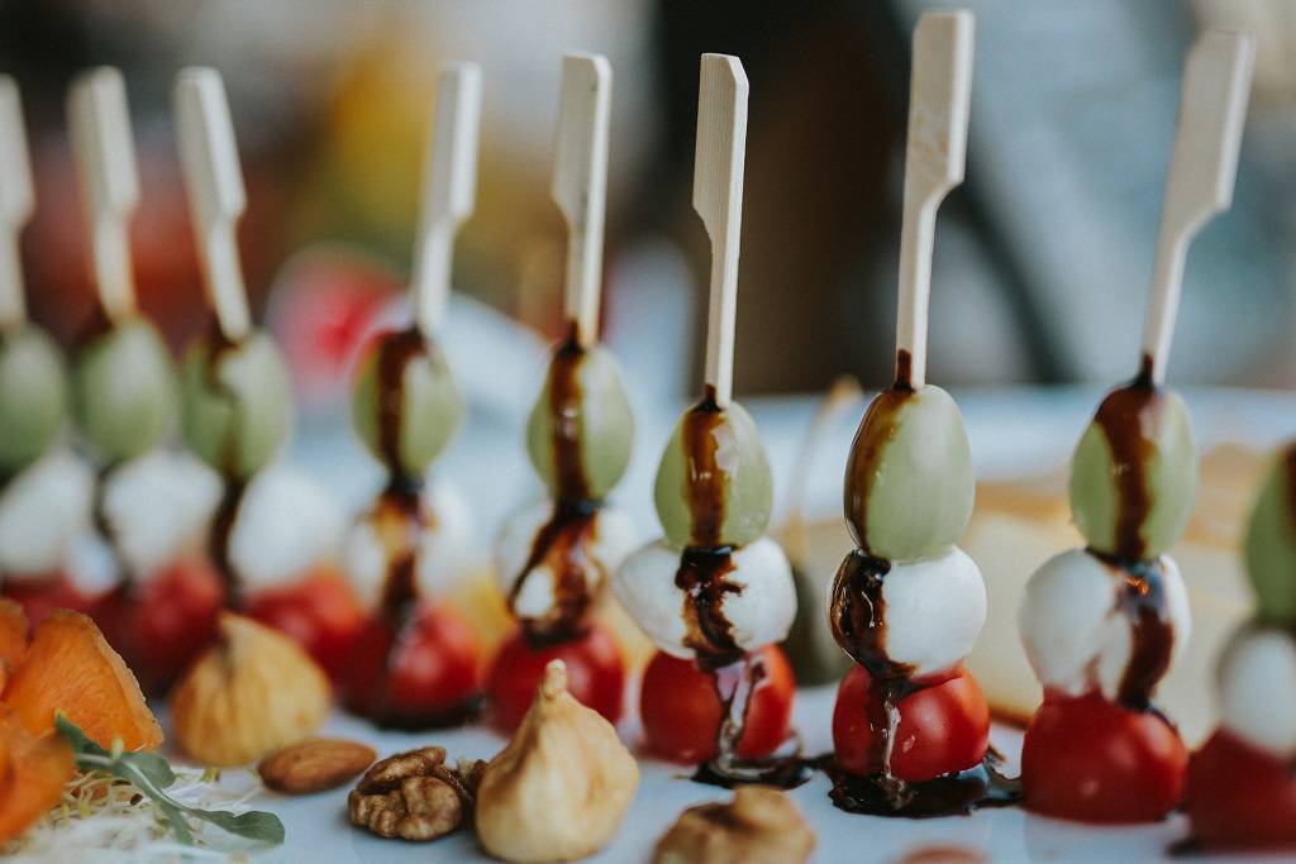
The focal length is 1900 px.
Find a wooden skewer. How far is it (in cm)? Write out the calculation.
Pixel: (929, 168)
Edge pixels: (904, 383), (951, 13)
Apparent size = √((951 − 904)² + (383 − 13)²) = 373 px
Physical size ≈ 5.7 cm
Depth = focal length × physical size ÷ apparent size = 1900 × 5.7 ÷ 373 = 29.0 cm
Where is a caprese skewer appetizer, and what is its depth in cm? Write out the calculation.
Pixel: (913, 510)
Edge pixels: (900, 808), (938, 18)
Apparent size = √((938 − 900)² + (808 − 18)²) = 791 px
Physical size ≈ 12.4 cm
Depth = focal length × physical size ÷ apparent size = 1900 × 12.4 ÷ 791 = 29.8 cm
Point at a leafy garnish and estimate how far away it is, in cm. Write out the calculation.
Pixel: (157, 783)
Edge pixels: (56, 722), (281, 843)
Apparent size = √((281 − 56)² + (843 − 722)²) = 255 px
Physical size ≈ 3.9 cm
Depth = focal length × physical size ÷ apparent size = 1900 × 3.9 ÷ 255 = 29.1 cm
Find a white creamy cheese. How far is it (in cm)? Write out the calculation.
Pixel: (738, 607)
Edge pixels: (615, 593), (796, 597)
Apparent size = √((796 − 615)² + (597 − 593)²) = 181 px
Physical size ≈ 3.0 cm
Depth = focal length × physical size ÷ apparent size = 1900 × 3.0 ÷ 181 = 31.5 cm
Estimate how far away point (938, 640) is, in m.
0.298
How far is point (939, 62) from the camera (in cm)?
28.4
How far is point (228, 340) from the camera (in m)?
0.355
